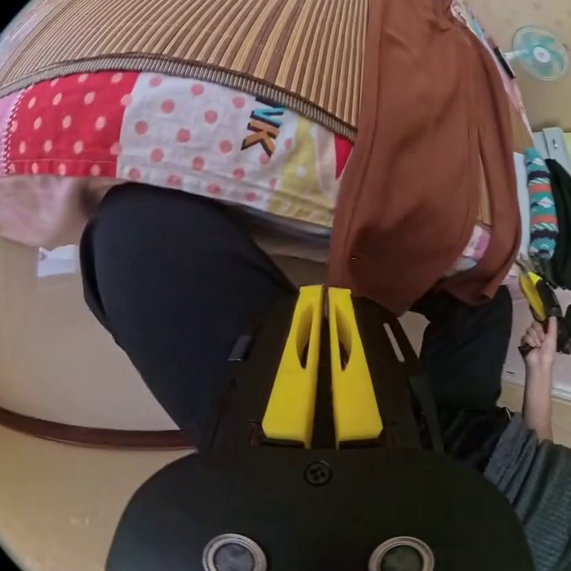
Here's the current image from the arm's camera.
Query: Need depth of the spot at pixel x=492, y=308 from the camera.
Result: The distance from the camera to the spot at pixel x=492, y=308 is 55.5 cm.
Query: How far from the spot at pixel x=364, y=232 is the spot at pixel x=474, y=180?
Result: The straight-line distance between the spot at pixel x=474, y=180 and the spot at pixel x=364, y=232 is 29.9 cm.
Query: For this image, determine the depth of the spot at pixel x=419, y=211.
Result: The spot at pixel x=419, y=211 appears at a camera distance of 28.7 cm.
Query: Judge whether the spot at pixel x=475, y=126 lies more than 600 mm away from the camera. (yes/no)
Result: No.
